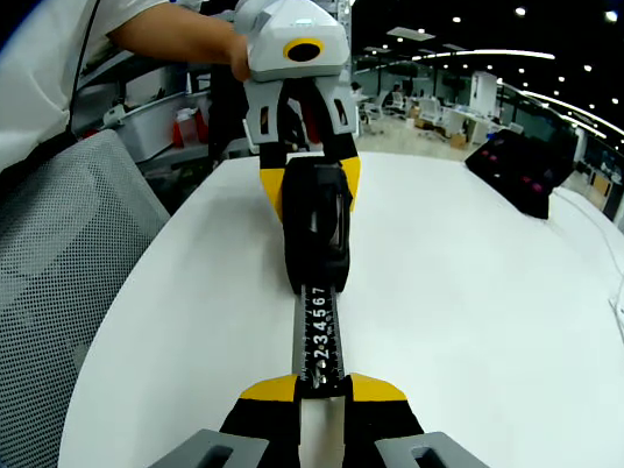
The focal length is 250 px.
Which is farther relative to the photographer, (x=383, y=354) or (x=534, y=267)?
(x=534, y=267)

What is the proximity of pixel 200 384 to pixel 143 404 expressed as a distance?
0.151ft

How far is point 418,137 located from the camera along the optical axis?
12.070 ft

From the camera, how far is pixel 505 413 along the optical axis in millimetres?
85

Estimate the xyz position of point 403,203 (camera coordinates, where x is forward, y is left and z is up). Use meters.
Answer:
(0.299, -0.116, 0.041)

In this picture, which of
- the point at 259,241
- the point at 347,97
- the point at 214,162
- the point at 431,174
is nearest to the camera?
the point at 347,97

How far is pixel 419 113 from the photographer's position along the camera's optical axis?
12.732 feet

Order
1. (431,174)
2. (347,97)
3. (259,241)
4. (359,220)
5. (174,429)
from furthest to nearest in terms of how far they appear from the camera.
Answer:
(431,174)
(359,220)
(259,241)
(347,97)
(174,429)

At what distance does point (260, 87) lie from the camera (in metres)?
0.18

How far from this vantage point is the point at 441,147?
10.994 ft

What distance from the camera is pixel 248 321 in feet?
0.53

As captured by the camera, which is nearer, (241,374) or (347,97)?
(241,374)

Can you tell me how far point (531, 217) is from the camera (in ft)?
0.94

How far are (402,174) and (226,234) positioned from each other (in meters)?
0.29

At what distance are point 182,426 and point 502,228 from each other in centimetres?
38.1

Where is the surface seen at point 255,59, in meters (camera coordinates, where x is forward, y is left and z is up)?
(0.155, 0.045, 0.137)

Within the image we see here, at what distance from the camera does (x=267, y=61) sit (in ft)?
0.51

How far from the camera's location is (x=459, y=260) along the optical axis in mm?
207

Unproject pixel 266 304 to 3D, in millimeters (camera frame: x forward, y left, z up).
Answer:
(174, 34, -51)

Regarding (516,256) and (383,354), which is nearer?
(383,354)

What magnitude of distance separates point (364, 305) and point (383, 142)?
3.53 meters

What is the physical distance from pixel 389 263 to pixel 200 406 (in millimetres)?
182

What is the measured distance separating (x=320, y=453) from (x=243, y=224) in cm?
23.1
